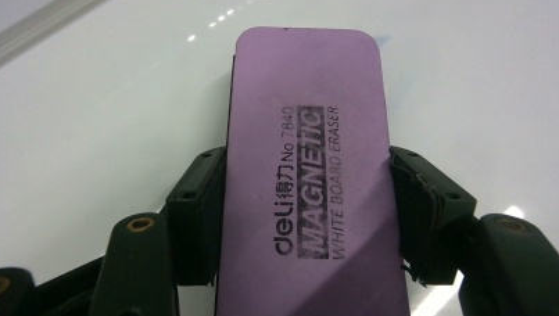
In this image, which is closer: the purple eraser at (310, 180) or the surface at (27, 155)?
The purple eraser at (310, 180) is nearer the lens.
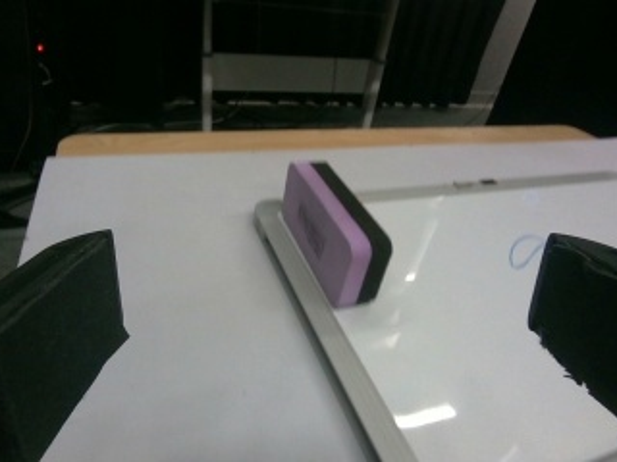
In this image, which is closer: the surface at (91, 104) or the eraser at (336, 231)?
The eraser at (336, 231) is nearer the lens.
